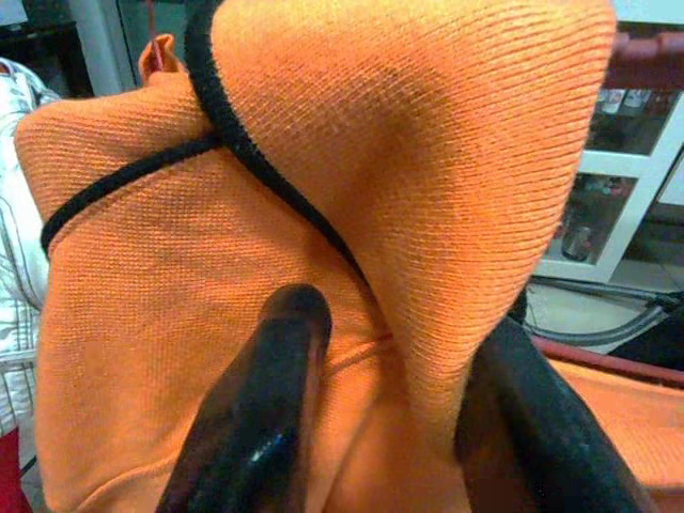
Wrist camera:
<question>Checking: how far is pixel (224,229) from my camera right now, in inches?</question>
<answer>3.7 inches</answer>
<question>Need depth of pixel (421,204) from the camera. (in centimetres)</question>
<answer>6.6 centimetres</answer>
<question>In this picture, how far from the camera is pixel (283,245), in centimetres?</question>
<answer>9.8 centimetres</answer>
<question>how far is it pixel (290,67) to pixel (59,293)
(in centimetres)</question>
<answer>7.2 centimetres</answer>
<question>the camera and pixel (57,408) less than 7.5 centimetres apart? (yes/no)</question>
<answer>No</answer>
